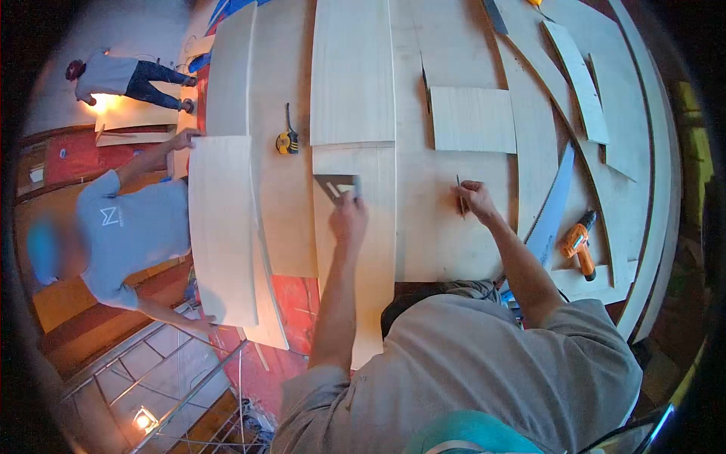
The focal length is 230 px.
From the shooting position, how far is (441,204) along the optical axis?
0.630 meters

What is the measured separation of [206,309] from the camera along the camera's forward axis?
0.799 m

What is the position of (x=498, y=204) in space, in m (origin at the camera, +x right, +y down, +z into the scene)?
(0.386, -0.089, 0.591)

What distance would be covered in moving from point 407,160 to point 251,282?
0.717 meters

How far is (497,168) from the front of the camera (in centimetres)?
56.4

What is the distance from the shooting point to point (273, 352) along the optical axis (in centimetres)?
209.8

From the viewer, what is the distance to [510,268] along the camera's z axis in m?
0.451

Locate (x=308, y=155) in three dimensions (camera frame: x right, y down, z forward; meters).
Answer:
(-0.174, -0.244, 0.679)

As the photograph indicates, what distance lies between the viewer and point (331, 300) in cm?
48.8

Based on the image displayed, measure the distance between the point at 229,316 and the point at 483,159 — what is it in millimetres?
1082

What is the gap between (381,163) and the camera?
24.96 inches

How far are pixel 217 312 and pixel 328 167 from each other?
2.446 ft

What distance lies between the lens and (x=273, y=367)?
2.169m

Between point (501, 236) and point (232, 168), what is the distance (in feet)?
2.848

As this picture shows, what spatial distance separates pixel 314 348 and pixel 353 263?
213 mm

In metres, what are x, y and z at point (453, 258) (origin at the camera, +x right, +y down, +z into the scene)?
(0.264, 0.071, 0.654)

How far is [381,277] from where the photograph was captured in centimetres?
72.5

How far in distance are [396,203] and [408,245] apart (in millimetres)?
131
